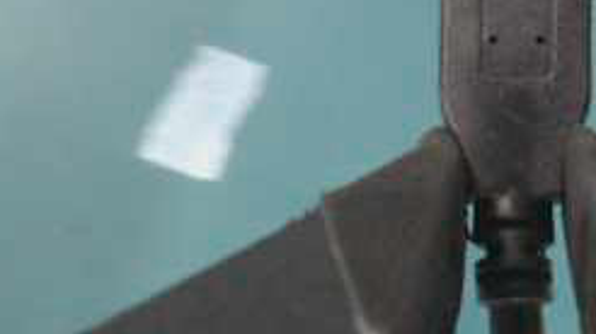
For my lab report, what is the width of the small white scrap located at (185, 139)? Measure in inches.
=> 0.4 in
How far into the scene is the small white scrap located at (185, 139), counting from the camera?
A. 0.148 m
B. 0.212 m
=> B
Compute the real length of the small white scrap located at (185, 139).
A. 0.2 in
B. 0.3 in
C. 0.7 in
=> C
